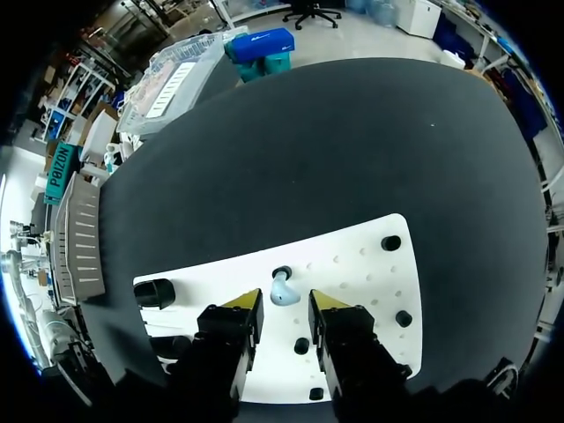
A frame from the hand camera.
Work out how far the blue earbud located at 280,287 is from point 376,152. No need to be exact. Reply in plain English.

approx 131 mm

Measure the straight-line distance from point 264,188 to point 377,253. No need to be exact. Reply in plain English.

103 mm or so.

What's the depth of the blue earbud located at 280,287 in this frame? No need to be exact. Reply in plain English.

Estimated at 99 mm.

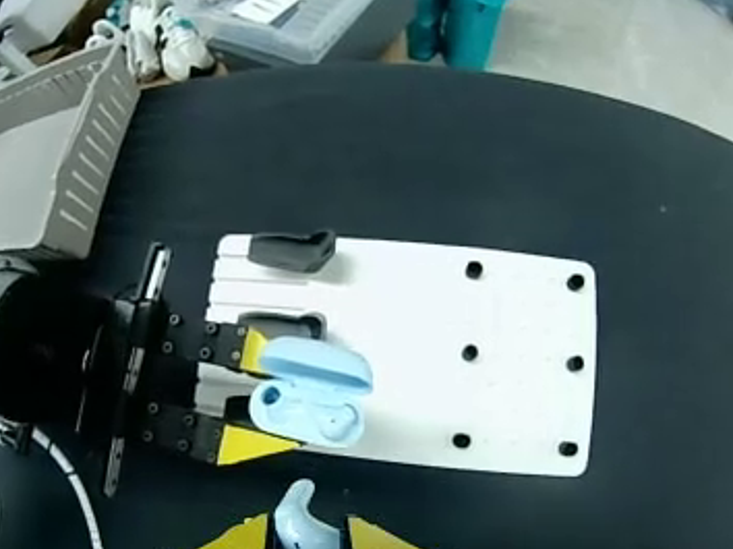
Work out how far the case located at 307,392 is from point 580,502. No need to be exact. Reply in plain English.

approx 236 mm

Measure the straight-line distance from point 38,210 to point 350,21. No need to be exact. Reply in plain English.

509 mm or so.

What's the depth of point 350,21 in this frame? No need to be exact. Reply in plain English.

Estimated at 597 mm.

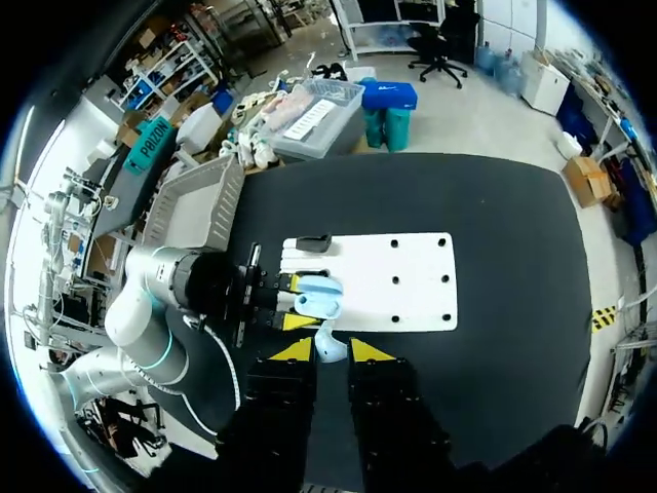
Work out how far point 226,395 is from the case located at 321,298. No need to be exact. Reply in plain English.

approx 351 mm

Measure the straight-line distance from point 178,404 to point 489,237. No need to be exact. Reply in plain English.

817 mm or so.

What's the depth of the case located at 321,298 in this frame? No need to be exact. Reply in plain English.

Estimated at 220 mm.

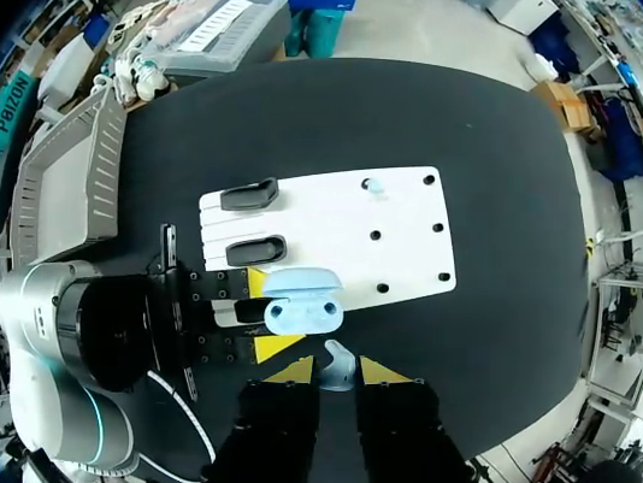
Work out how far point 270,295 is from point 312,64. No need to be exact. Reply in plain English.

approx 335 mm

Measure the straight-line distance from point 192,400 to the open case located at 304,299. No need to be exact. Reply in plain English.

127 mm or so.

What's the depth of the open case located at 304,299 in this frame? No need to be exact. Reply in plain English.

Estimated at 154 mm.

